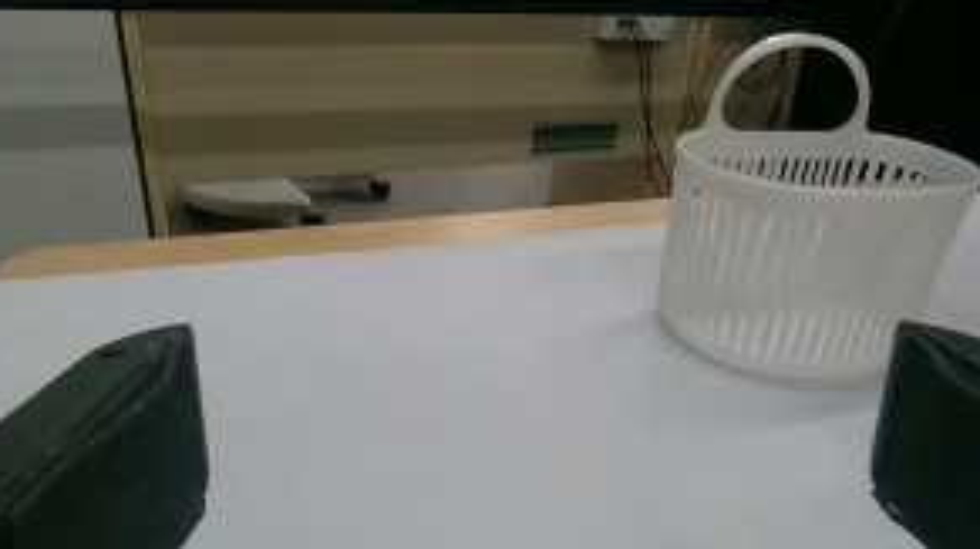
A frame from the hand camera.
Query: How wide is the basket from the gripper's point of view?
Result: around 4.8 inches
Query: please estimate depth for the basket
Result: around 11.6 inches
